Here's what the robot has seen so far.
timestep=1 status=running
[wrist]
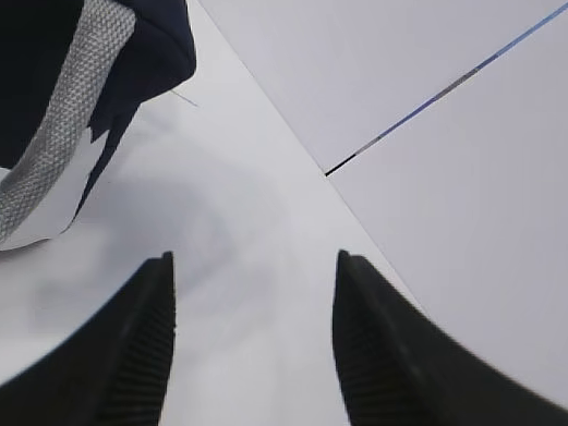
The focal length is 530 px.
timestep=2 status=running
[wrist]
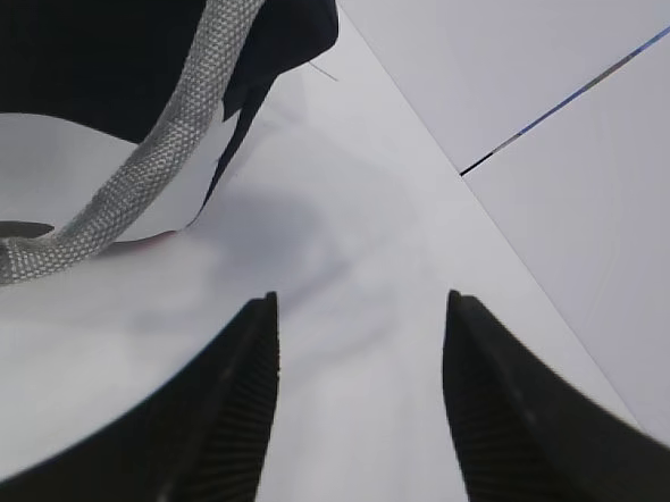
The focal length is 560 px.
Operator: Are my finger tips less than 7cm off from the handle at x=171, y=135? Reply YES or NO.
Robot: NO
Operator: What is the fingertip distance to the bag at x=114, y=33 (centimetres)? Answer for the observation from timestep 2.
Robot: ~13.4cm
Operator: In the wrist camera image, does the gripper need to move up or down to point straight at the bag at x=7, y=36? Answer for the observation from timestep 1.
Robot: Up
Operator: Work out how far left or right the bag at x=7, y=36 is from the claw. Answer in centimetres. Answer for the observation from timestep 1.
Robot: 8.3cm to the left
